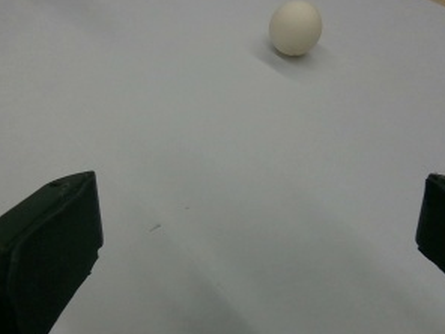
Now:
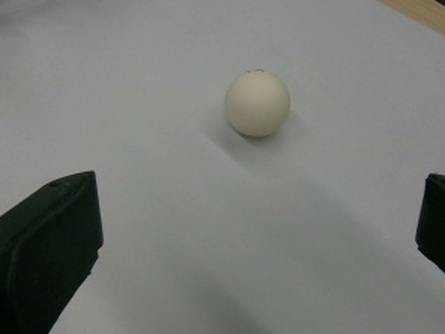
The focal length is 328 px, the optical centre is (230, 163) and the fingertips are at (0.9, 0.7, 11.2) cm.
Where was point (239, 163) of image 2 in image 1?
[279, 79]
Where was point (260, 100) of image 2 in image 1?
[299, 20]
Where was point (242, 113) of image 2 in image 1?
[285, 30]
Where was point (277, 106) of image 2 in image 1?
[312, 25]
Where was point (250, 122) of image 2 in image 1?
[290, 38]
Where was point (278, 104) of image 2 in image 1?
[313, 26]
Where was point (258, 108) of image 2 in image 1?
[298, 25]
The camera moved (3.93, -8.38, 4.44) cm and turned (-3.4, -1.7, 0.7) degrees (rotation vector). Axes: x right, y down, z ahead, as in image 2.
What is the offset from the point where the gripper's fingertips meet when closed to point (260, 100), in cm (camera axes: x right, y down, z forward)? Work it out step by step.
Match in image 1: (299, 20)
Lens distortion: small
Corrected for the turn = (299, 20) rotated by (3.4, 1.7, -0.7) degrees = (309, -6)
Shift in y = -6 − 100 = -106 px
Pixels from centre = -6 − 163 = -169 px
Depth = (focal length × move down − pixels from centre × move ahead) / shift = (328 × (-8.38) − (-169) × 4.44) / (-106) = (-2748.64 − (-750.36)) / (-106) = -1998.28 / (-106) = 18.9 cm
Right of the camera = (x − centre x) × depth / focal length = (260 − 230) × 18.9 / 328 = 1.7 cm
Down from the camera = (y − centre y) × depth / focal length = (100 − 163) × 18.9 / 328 = -3.6 cm
Offset = (right, down, depth) − fingertips = (1.7, -3.6, 18.9) − (0.9, 0.7, 11.2) = (0.8, -4.3, 7.7) cm
Is that point where the fingertips would close? no
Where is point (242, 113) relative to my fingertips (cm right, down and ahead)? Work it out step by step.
Match in image 1: (285, 30)
Lens distortion: small
Corrected for the turn = (285, 30) rotated by (3.4, 1.7, -0.7) degrees = (295, 5)
Shift in y = 5 − 113 = -108 px
Pixels from centre = 5 − 163 = -158 px
Depth = (focal length × move down − pixels from centre × move ahead) / shift = (328 × (-8.38) − (-158) × 4.44) / (-108) = (-2748.64 − (-701.52)) / (-108) = -2047.12 / (-108) = 19.0 cm
Right of the camera = (x − centre x) × depth / focal length = (242 − 230) × 19.0 / 328 = 0.7 cm
Down from the camera = (y − centre y) × depth / focal length = (113 − 163) × 19.0 / 328 = -2.9 cm
Offset = (right, down, depth) − fingertips = (0.7, -2.9, 19.0) − (0.9, 0.7, 11.2) = (-0.2, -3.6, 7.8) cm
Is that point where the fingertips would close? no
